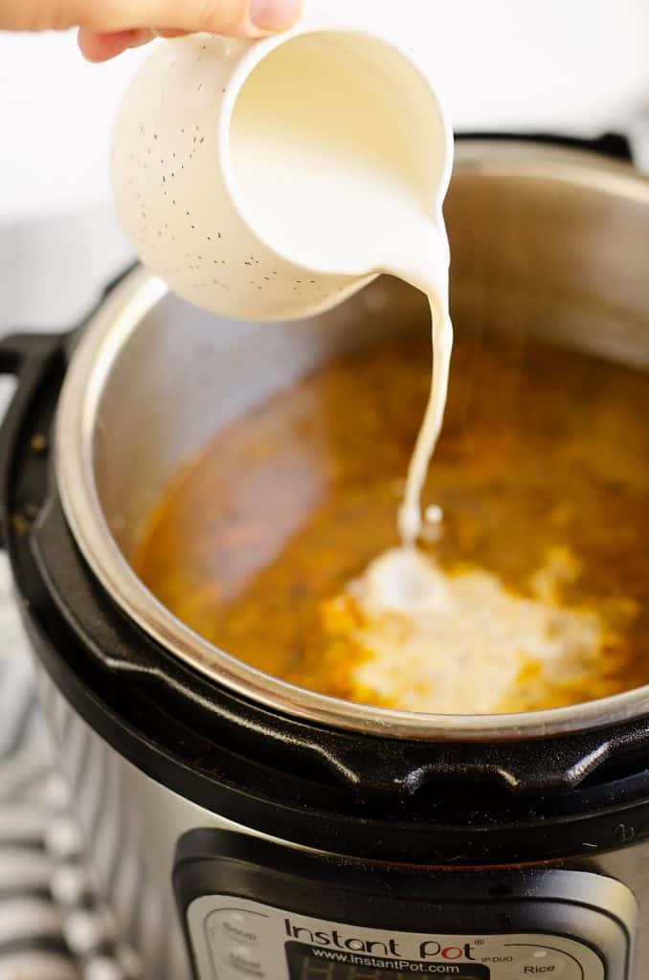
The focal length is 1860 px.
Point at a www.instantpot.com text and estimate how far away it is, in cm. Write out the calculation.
Pixel: (386, 964)
Edges: (311, 951), (458, 971)
Size in pixels = √((458 − 311)² + (971 − 951)²) = 148 px
Actual size ≈ 4.4 cm
Depth = focal length × actual size ÷ size in pixels = 1860 × 4.4 ÷ 148 = 55.3 cm
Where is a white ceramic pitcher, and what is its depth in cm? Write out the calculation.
Pixel: (256, 177)
Edges: (123, 221), (438, 100)
Size in pixels = √((438 − 123)² + (221 − 100)²) = 337 px
Actual size ≈ 10.0 cm
Depth = focal length × actual size ÷ size in pixels = 1860 × 10.0 ÷ 337 = 55.2 cm
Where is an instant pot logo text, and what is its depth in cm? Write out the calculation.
Pixel: (376, 945)
Edges: (286, 933), (475, 956)
Size in pixels = √((475 − 286)² + (956 − 933)²) = 190 px
Actual size ≈ 5.6 cm
Depth = focal length × actual size ÷ size in pixels = 1860 × 5.6 ÷ 190 = 54.8 cm
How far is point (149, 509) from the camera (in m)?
0.75
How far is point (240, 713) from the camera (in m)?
0.55
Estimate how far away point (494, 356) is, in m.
0.81
